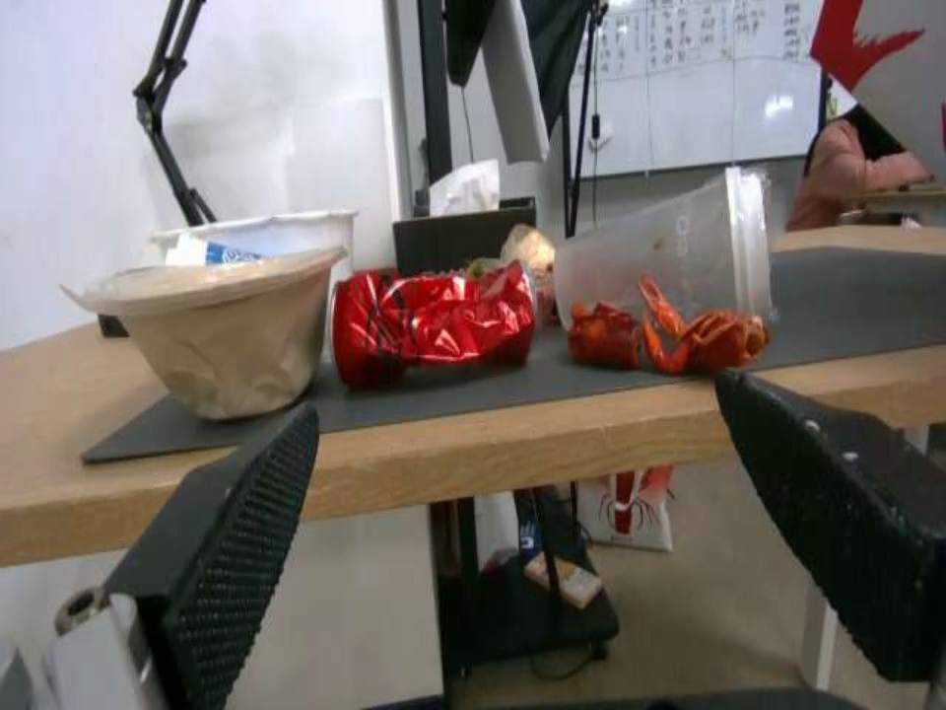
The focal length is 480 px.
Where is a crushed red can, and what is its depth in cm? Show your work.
Location: (395, 323)
Endpoints: (332, 331), (534, 318)
Apparent span = √((534 − 332)² + (331 − 318)²) = 202 px
Actual span ≈ 12.9 cm
Distance from the camera = focal length × actual span / apparent span = 480 × 12.9 / 202 = 30.7 cm
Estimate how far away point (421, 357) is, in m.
0.30
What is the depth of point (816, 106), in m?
2.70
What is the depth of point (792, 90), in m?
2.67
